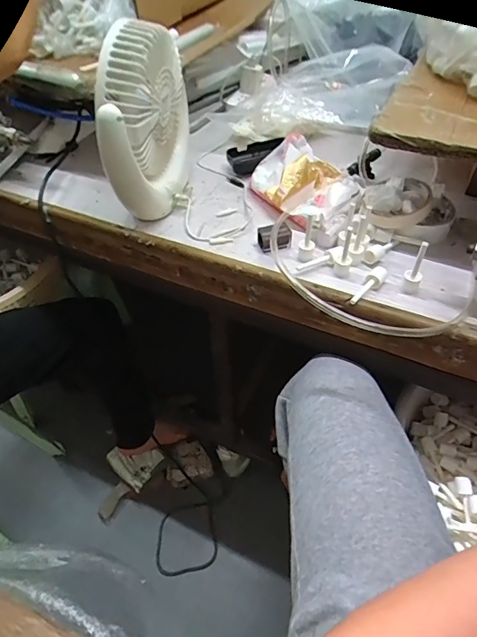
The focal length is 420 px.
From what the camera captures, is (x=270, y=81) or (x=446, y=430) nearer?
(x=446, y=430)

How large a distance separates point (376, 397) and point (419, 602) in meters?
0.247

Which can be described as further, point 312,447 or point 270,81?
point 270,81

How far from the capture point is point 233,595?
879mm

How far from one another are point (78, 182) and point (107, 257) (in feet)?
0.492

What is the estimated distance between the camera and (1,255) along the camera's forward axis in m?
0.948

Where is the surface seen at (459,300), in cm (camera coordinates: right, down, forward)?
(24.9, -2.1, 47.4)

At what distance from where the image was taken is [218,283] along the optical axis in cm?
53.9

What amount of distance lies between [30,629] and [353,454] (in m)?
0.462

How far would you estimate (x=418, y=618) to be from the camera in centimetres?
23.6

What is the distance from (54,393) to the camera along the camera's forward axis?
114.8 cm

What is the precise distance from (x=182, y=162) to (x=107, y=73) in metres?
0.184

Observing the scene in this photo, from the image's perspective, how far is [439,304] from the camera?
1.537 ft

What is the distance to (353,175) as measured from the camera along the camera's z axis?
630 millimetres

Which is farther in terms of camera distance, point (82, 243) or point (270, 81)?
point (270, 81)

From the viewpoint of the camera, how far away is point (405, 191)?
56.2 cm

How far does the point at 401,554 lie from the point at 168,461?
75.7 centimetres

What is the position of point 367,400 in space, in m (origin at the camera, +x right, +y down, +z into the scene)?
(0.143, 0.091, 0.466)

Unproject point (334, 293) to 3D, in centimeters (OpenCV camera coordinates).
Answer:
(10.8, -2.8, 47.2)

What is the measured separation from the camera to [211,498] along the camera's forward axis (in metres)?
1.028

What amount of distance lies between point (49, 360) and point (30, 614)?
44.1cm

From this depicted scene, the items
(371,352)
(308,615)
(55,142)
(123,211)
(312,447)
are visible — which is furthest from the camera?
(55,142)

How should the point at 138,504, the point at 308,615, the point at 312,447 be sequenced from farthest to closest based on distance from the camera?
the point at 138,504, the point at 312,447, the point at 308,615
